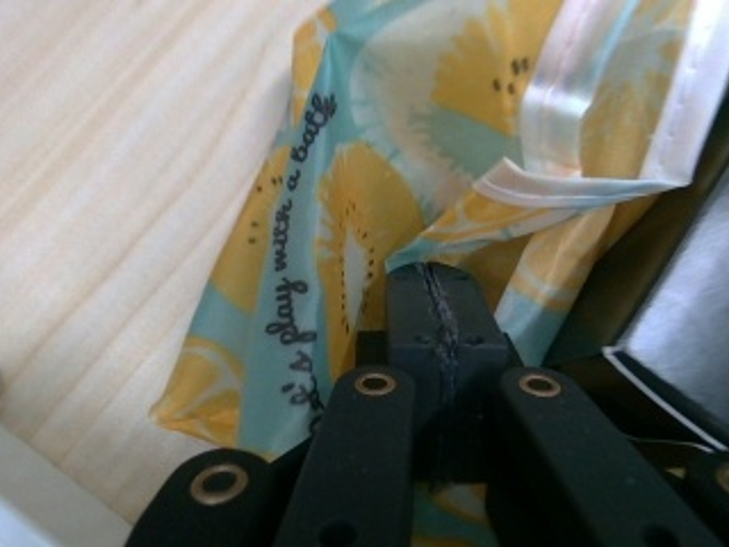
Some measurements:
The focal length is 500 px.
* **distance from camera to the fabric at column 356, row 172:** 111 mm
* **farther object (the point at column 338, row 231 | the point at column 85, row 313):** the point at column 85, row 313
* **the point at column 472, row 399 z distance from camera:** 79 mm
* **the point at column 51, row 240 z-depth:** 145 mm
